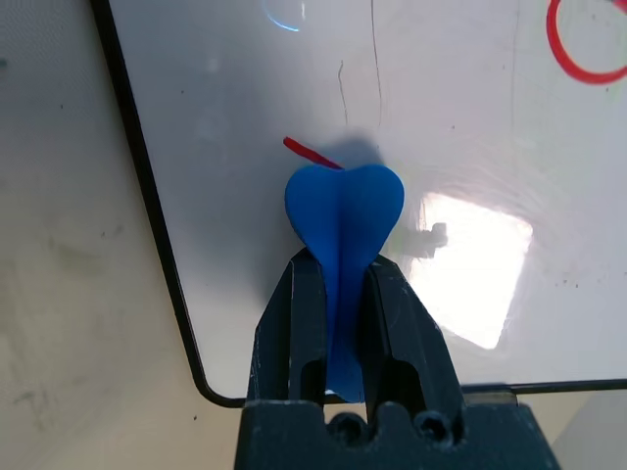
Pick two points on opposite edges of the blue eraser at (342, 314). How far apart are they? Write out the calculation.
Physical span ≈ 6.6 cm
Edge pixels: (341, 395), (345, 169)
Span in pixels = √((345 - 341)² + (395 - 169)²) = 226 px
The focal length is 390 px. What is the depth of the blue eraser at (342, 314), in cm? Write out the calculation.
Depth = focal length × physical span / span in pixels = 390 × 6.6 / 226 = 11.4 cm
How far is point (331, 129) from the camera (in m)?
0.12
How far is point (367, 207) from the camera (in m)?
0.11
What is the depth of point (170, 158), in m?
0.12
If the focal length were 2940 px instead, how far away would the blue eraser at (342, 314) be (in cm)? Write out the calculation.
Depth = focal length × physical span / span in pixels = 2940 × 6.6 / 226 = 85.9 cm
